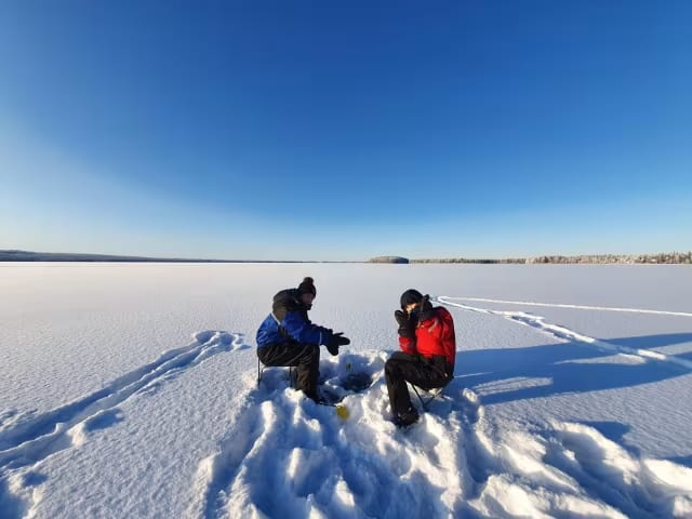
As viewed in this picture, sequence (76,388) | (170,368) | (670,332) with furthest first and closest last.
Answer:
(670,332)
(170,368)
(76,388)

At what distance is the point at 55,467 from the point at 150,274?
29012 mm

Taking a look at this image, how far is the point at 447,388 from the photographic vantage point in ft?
11.7

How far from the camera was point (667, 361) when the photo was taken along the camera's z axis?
4477 millimetres

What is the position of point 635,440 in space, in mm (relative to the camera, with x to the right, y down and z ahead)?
(2487, 1558, 2545)

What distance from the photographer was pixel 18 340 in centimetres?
547

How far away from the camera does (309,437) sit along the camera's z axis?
2.62 metres

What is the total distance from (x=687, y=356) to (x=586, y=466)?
4.26 metres

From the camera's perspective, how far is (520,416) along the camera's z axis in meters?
2.94

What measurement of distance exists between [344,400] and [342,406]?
0.37ft

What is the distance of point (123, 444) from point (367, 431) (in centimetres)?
211

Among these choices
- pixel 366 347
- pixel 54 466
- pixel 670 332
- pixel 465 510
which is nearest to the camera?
pixel 465 510

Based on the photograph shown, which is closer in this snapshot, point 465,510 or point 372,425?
point 465,510

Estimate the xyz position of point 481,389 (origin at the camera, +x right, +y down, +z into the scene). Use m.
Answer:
(1.64, 1.57, 3.57)

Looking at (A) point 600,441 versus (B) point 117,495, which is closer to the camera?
(B) point 117,495

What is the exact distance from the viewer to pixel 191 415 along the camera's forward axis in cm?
299

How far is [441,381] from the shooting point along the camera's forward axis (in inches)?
114

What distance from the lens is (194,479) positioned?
7.11 feet

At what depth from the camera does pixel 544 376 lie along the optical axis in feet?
13.0

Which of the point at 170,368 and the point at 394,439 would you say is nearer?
the point at 394,439

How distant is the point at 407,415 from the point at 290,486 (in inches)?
46.5

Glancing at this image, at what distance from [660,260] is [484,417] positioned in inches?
3153

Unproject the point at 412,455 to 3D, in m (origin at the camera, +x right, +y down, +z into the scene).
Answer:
(0.53, 1.56, 2.36)
